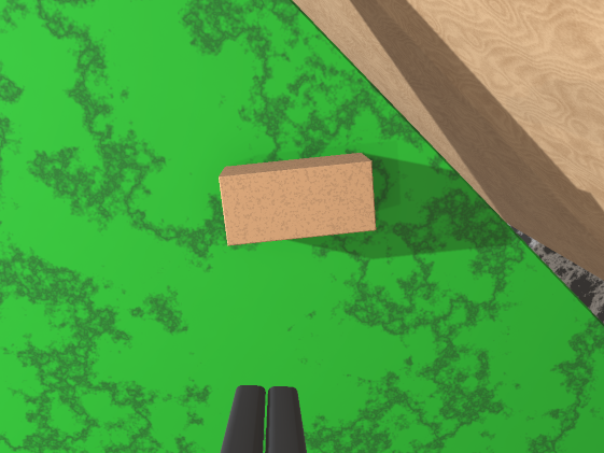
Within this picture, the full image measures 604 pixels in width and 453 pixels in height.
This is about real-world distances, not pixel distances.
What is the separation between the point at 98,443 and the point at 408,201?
1.224 ft

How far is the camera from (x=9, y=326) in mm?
454

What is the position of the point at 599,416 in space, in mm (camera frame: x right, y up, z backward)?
(292, -187, -511)

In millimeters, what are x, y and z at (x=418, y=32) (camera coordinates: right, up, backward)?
(117, 196, -501)

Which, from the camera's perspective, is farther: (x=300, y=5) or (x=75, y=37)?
(x=300, y=5)

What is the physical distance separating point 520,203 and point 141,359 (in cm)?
61.3

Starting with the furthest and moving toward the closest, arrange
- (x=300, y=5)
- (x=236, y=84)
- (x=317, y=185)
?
(x=300, y=5) > (x=236, y=84) > (x=317, y=185)

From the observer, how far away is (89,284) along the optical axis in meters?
0.447

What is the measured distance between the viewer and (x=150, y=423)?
0.488 m

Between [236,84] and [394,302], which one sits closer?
[236,84]

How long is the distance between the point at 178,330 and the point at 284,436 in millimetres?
358

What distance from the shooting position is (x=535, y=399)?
502mm

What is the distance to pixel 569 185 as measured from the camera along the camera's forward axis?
0.522 metres

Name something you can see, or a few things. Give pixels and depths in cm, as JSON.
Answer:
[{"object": "box", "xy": [297, 198], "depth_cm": 38.3}]

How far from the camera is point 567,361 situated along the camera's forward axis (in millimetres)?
492

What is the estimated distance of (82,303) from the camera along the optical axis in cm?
45.2

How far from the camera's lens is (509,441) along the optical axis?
514 millimetres

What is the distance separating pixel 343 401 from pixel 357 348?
5.8cm
